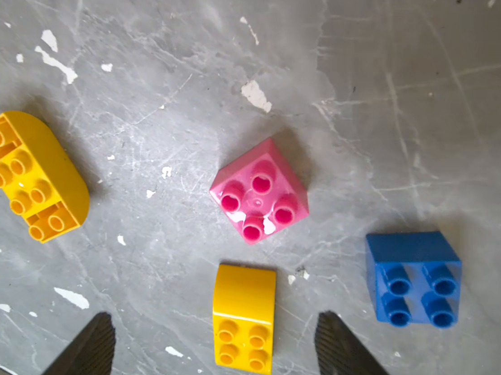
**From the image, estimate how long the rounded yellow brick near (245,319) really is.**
Around 5.5 cm long.

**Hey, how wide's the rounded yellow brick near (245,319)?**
Looks like 3.2 cm.

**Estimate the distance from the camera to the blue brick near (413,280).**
12.9 cm, roughly.

